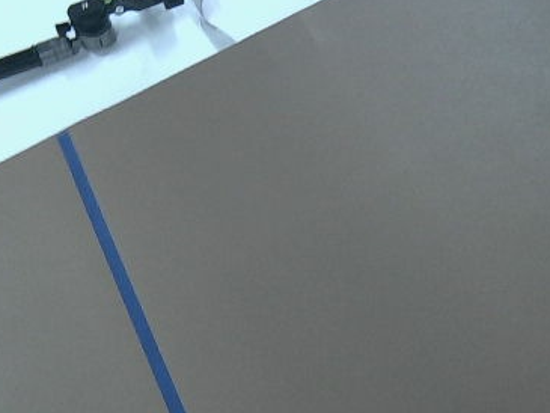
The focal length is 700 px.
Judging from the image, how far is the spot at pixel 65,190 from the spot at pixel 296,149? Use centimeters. 17.7cm
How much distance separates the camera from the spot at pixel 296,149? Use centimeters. 51.9cm
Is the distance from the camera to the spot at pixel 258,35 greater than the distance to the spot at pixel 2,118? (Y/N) N
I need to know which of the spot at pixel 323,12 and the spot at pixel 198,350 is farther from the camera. The spot at pixel 323,12
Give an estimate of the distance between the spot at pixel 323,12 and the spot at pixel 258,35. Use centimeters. 5.4cm
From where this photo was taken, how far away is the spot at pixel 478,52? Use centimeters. 53.6cm
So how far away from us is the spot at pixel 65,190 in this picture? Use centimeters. 52.8cm
